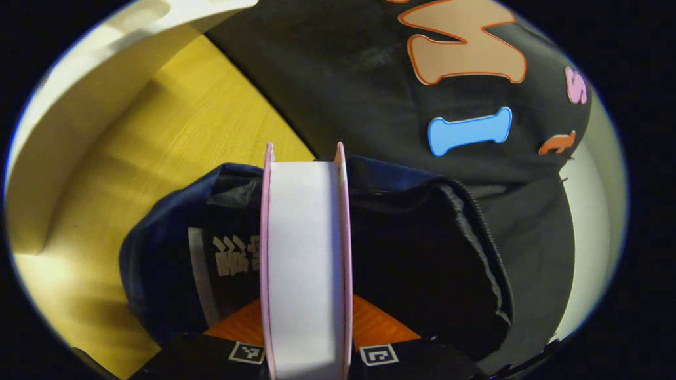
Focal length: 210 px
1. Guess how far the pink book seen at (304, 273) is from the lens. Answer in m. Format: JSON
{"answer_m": 0.072}
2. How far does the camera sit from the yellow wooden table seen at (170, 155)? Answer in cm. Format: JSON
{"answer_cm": 18.6}
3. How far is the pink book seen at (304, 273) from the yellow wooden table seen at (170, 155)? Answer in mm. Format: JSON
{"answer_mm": 231}
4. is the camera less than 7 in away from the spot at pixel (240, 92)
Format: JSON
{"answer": false}
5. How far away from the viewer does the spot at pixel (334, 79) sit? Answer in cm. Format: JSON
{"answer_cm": 36.5}
